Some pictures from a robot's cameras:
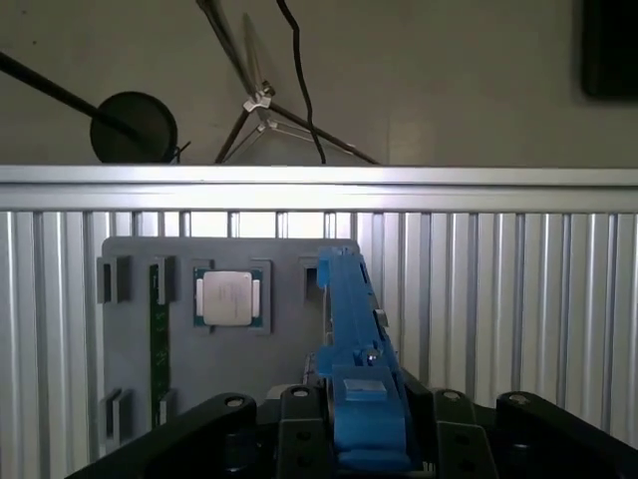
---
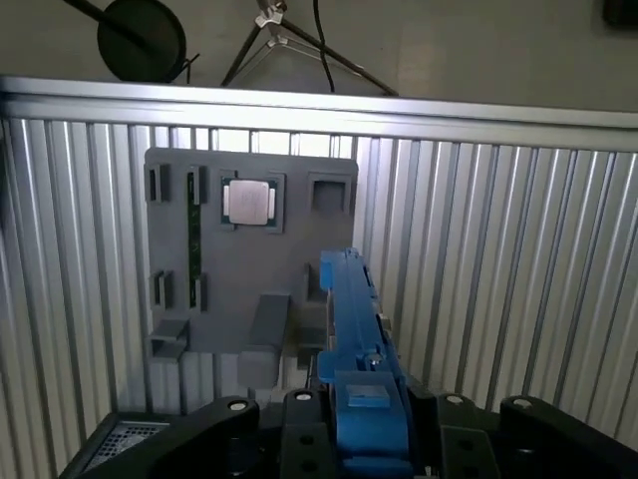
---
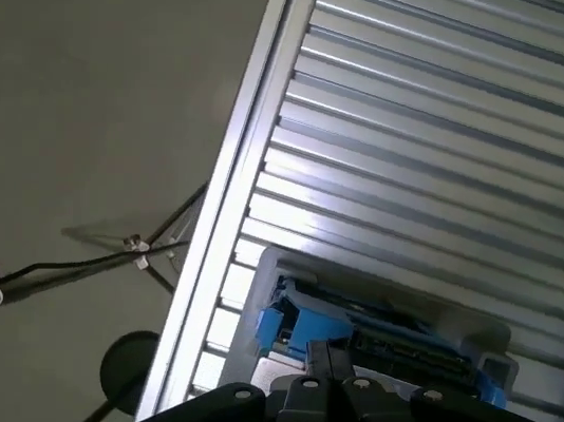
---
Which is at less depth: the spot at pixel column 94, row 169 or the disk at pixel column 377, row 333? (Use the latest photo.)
disk at pixel column 377, row 333
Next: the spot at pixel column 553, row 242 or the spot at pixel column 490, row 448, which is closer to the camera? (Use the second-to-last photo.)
spot at pixel column 490, row 448
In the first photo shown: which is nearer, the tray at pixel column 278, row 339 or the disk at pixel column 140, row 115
tray
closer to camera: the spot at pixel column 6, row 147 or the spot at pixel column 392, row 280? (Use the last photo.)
spot at pixel column 392, row 280
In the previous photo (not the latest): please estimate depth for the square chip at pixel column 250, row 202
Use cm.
38.3
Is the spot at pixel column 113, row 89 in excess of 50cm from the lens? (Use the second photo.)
No.
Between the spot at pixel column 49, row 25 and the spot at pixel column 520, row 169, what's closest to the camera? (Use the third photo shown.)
spot at pixel column 520, row 169
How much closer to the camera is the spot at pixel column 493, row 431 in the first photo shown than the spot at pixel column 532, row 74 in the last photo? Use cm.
23.9
